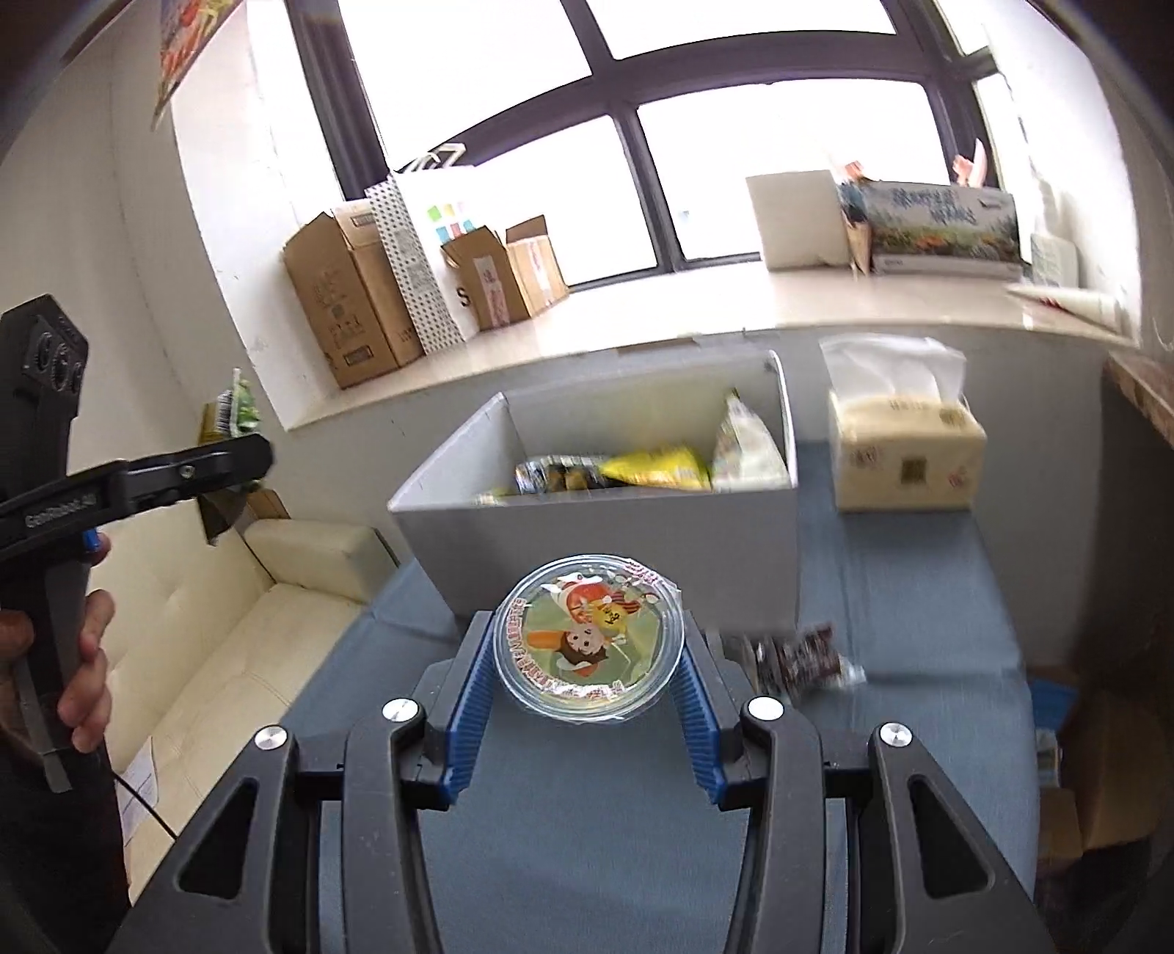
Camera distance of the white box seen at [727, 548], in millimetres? 242 millimetres
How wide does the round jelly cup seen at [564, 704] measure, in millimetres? 47 millimetres
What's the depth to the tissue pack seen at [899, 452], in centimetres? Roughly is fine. 29 centimetres
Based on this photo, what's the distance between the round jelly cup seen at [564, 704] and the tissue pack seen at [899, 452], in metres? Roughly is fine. 0.33 metres
